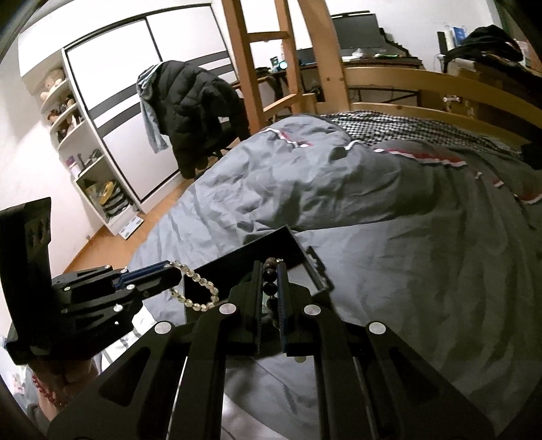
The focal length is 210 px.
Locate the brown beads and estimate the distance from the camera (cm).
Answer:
(270, 276), 11.7 cm

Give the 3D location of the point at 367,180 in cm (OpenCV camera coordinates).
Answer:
(14.3, -5.7, 28.3)

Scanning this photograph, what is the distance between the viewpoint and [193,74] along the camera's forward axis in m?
0.93

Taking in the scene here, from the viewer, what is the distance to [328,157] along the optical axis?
301 mm

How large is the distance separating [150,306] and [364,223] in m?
0.39

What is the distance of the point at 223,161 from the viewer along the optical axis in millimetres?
486

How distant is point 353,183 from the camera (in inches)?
11.27

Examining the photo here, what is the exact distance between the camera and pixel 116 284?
5.28 inches

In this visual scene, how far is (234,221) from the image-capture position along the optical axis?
0.35 meters

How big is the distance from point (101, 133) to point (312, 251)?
1.97 m

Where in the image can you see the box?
[305,260]

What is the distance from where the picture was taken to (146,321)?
0.957 feet

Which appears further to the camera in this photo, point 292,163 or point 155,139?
point 155,139

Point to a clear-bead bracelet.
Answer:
[198, 288]

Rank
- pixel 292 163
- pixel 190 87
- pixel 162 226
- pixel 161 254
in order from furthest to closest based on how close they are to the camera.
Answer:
pixel 190 87
pixel 162 226
pixel 161 254
pixel 292 163

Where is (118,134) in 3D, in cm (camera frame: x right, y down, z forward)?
(-136.5, -75.3, 138.7)

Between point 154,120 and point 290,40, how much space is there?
100.7 centimetres

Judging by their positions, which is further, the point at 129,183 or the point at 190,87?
the point at 129,183

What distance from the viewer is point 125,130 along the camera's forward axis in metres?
1.43

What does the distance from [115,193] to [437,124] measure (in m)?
2.41
